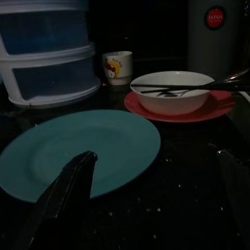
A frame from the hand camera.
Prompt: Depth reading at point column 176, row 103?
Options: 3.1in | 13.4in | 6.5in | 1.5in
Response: 13.4in

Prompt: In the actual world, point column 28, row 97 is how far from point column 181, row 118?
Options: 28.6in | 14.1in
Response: 14.1in

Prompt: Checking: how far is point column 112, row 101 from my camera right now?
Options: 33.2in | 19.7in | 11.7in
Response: 19.7in

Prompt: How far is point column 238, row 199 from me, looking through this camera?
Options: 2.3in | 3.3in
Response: 3.3in

